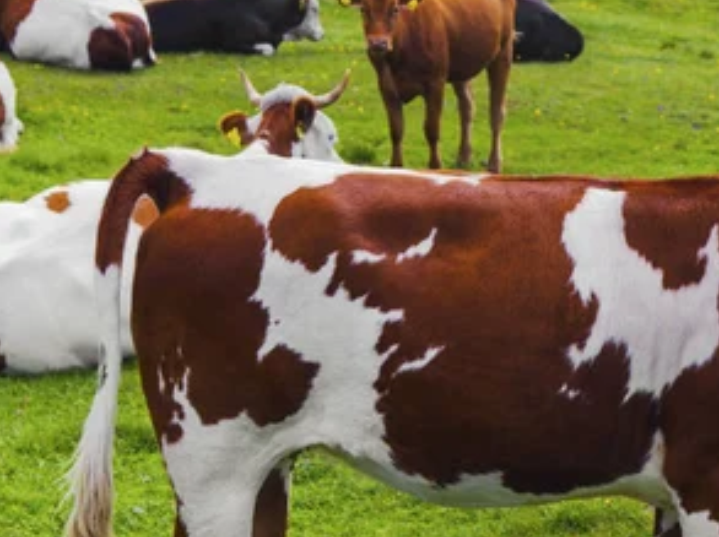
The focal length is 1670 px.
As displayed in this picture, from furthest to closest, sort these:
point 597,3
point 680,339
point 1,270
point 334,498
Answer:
point 597,3, point 1,270, point 334,498, point 680,339

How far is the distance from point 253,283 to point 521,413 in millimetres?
1219

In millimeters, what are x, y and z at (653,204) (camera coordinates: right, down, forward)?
(1263, -275, 7116)

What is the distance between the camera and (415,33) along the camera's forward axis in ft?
60.4

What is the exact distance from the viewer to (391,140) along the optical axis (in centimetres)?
1895

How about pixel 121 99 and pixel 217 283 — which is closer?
pixel 217 283

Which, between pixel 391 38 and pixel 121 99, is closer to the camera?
pixel 391 38

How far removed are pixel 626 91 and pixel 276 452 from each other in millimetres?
16619

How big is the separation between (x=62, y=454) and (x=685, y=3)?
2221cm

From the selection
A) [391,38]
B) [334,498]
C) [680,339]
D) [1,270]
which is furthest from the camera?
[391,38]

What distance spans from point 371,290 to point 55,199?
704 cm

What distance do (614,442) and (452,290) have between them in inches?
36.3

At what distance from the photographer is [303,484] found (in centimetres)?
1068

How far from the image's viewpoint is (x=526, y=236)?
697 centimetres

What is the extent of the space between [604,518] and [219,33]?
49.0 ft

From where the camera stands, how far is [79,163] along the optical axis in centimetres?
1846

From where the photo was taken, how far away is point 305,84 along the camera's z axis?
22.1 meters

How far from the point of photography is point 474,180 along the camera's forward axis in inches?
287

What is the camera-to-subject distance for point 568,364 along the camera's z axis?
6.77 m

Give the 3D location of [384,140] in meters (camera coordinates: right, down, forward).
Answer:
(0.29, -1.50, 19.71)

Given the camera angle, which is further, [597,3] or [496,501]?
[597,3]

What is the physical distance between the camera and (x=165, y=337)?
7.02 meters

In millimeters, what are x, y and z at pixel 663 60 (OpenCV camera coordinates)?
(4587, -3148, 25069)
